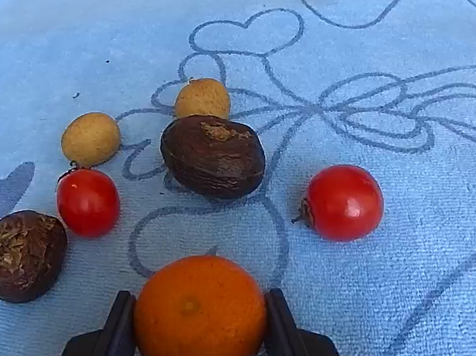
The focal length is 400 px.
<question>If the dark brown fruit near <215, 155> were packed so it is in the same image column as the small red tomato near <89, 200>, would that mean pushing it left?</question>
<answer>yes</answer>
<question>If this photo were printed on clear film and viewed from the back, would the dark brown fruit near <215, 155> be on the right or left of the small red tomato near <89, 200>?</question>
<answer>left</answer>
